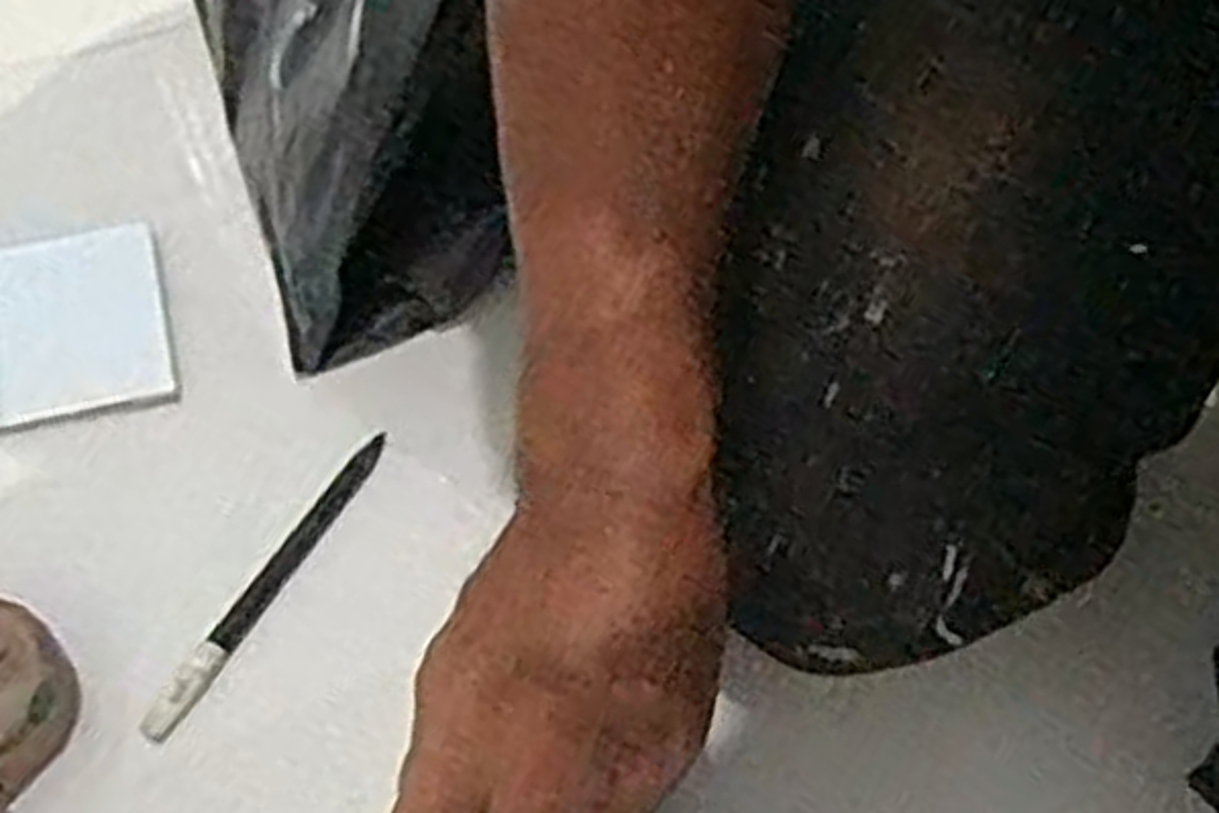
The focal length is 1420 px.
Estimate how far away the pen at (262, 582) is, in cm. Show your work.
Edge pixels: (384, 433), (146, 741)
Actual span across the view ≈ 15.0 cm
Span in pixels = sqrt((384 - 146)^2 + (741 - 433)^2) = 389 px
Distance from the camera = focal length * actual span / span in pixels = 1420 * 15.0 / 389 = 54.8 cm
